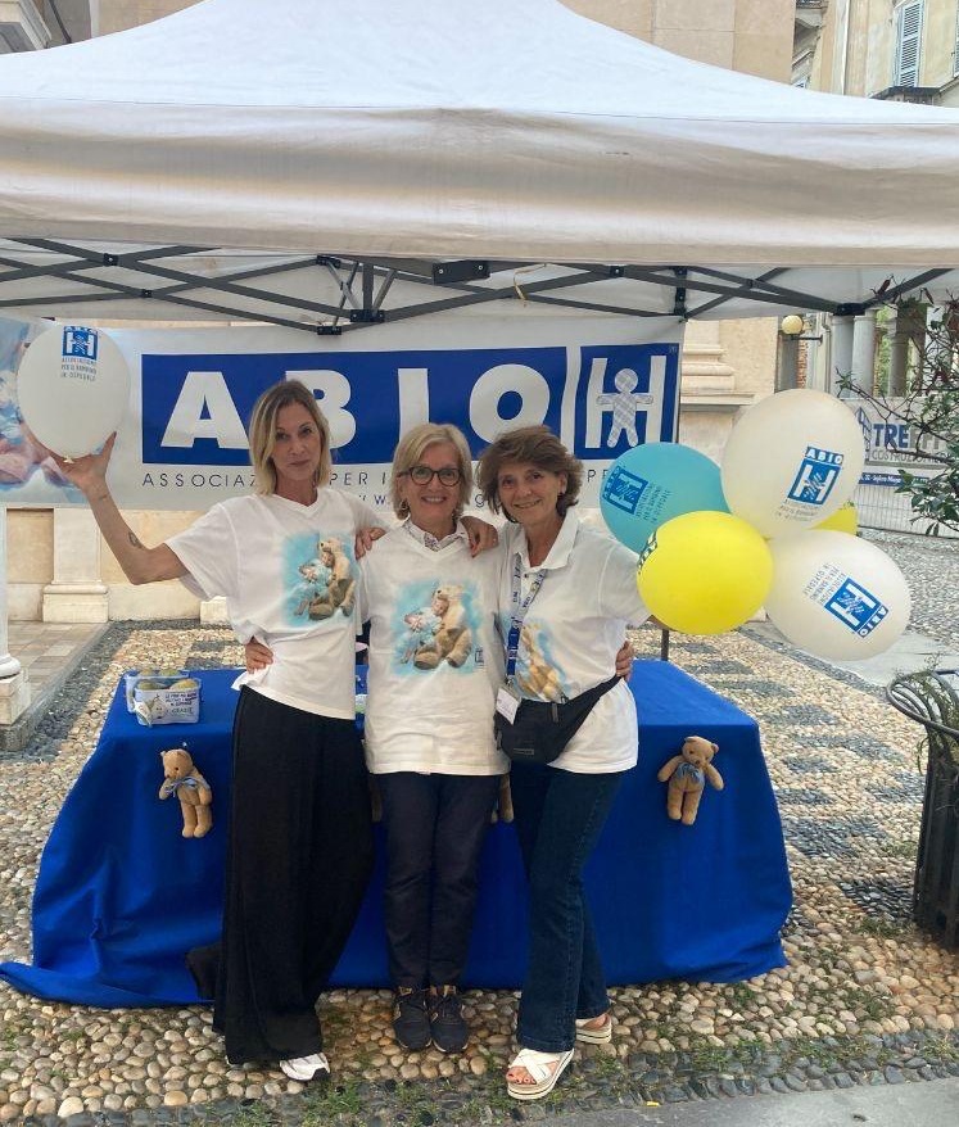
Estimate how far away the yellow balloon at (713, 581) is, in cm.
223.0
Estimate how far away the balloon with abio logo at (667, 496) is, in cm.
259.2
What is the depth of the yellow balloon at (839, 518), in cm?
271.5
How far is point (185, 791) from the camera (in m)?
2.775
